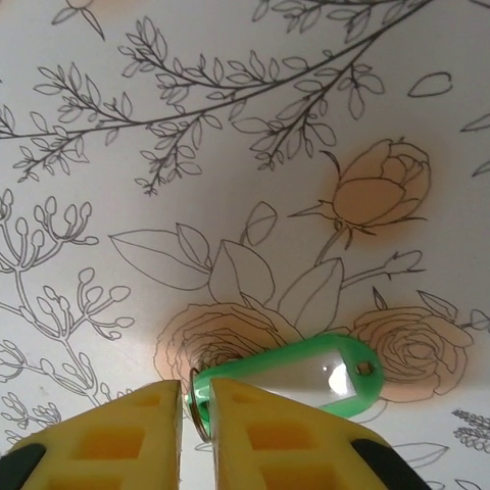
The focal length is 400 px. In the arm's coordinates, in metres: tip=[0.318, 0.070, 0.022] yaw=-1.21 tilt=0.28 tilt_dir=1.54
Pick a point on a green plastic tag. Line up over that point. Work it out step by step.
Green plastic tag: at (329, 372)
Where the gripper would land: (206, 366)
Gap right in the image ≈ 0.030 m
Gap up in the image ≈ 0.005 m
Image right, in the arm's axes = (cos(yaw), sin(yaw)) = (cos(-1.21), sin(-1.21)) = (0.353, -0.936)
Image up, in the arm's axes = (-sin(yaw), cos(yaw)) = (0.936, 0.353)
Move = gap right · image right + gap up · image up = 0.030 · (0.353, -0.936) + 0.005 · (0.936, 0.353) = (0.015, -0.026) m
Target = tip + move = (0.318, 0.070) + (0.015, -0.026) = (0.333, 0.044) m
Length of the move = √(0.015² + (-0.026)²) = 0.030 m
Lined up to begin with (within 0.02 m)? 0.030 ≥ 0.02, so no
